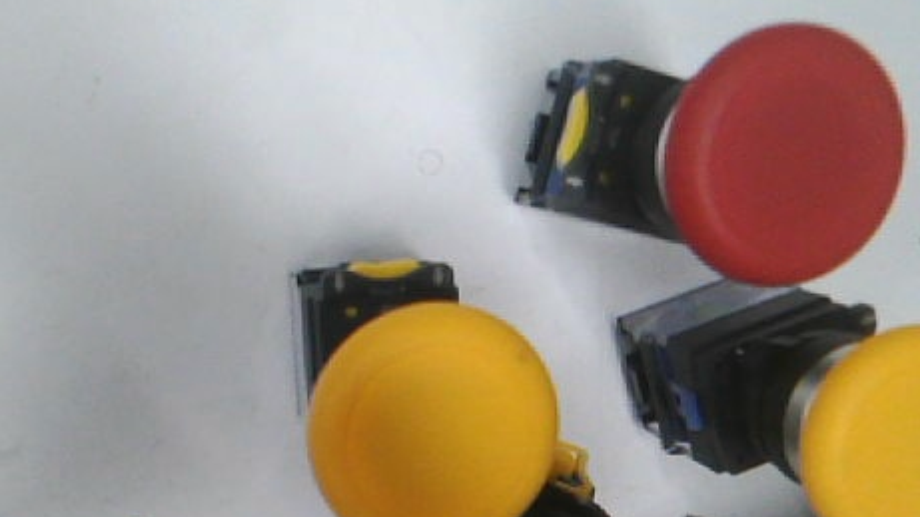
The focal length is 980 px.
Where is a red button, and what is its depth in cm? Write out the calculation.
Location: (785, 134)
Opposite edges: (784, 24), (784, 284)
Size in the image = 284 - 24 = 260 px
True size ~ 3.8 cm
Distance = focal length * true size / size in the image = 980 * 3.8 / 260 = 14.3 cm
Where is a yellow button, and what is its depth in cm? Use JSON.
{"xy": [911, 420], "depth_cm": 16.1}
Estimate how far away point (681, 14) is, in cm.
21.5
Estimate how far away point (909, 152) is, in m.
0.23
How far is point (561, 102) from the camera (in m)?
0.20
